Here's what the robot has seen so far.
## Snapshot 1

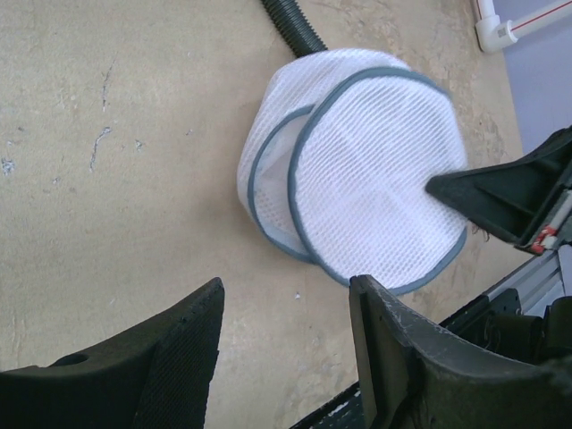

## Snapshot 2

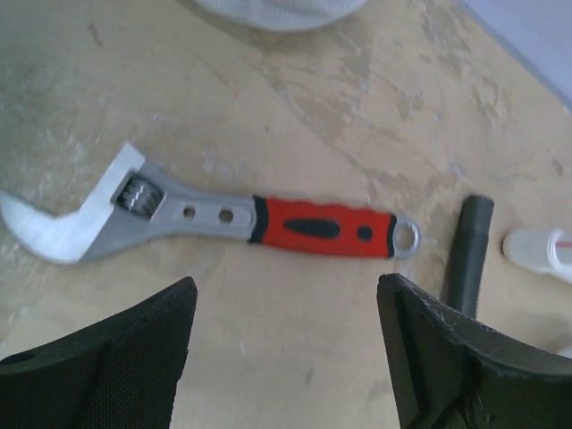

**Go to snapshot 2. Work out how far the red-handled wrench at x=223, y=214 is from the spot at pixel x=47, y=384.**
0.162 meters

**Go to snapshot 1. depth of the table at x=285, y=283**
0.313 meters

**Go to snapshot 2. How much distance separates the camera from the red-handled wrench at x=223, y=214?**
0.226 meters

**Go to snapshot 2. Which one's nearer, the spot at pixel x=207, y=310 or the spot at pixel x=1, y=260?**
The spot at pixel x=1, y=260

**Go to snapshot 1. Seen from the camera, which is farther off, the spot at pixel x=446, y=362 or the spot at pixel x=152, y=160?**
The spot at pixel x=152, y=160

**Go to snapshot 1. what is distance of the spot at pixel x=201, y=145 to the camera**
0.283 meters

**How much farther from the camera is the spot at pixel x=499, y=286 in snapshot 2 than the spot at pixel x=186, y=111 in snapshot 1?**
0.060 meters

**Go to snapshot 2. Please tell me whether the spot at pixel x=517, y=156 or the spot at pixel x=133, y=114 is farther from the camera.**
The spot at pixel x=517, y=156

